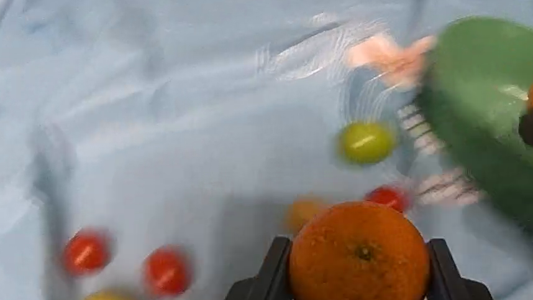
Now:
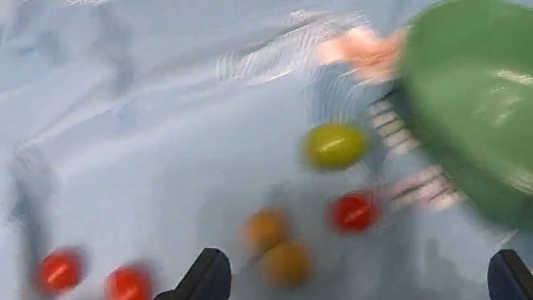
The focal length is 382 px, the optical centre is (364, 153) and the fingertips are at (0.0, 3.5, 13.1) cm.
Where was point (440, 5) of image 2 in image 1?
[460, 20]
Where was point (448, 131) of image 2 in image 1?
[478, 134]
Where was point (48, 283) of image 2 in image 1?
[75, 265]
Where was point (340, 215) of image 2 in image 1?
[373, 207]
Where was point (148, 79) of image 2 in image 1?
[180, 65]
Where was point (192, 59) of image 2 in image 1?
[224, 50]
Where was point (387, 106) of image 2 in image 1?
[414, 110]
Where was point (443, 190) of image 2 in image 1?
[468, 189]
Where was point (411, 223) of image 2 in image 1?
[439, 217]
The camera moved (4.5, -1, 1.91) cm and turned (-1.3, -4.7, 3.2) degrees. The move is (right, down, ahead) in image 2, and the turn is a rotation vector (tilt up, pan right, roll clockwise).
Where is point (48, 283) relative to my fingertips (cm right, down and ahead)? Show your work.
Match in image 1: (75, 265)
Lens distortion: too large to triangulate
Depth ≈ 16.9 cm
Right of the camera ≈ -20.0 cm
Down from the camera ≈ 8.3 cm
From the fingertips = (right, down, depth) − fingertips = (-20.0, 8.3, 16.9) − (0.0, 3.5, 13.1) = (-20.0, 4.8, 3.8) cm
Is that point where the fingertips would close? no
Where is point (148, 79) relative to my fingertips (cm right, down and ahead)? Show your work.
Match in image 1: (180, 65)
Lens distortion: too large to triangulate
Depth ≈ 27.0 cm
Right of the camera ≈ -17.4 cm
Down from the camera ≈ -5.9 cm
From the fingertips = (right, down, depth) − fingertips = (-17.4, -5.9, 27.0) − (0.0, 3.5, 13.1) = (-17.4, -9.4, 13.9) cm
Is that point where the fingertips would close? no
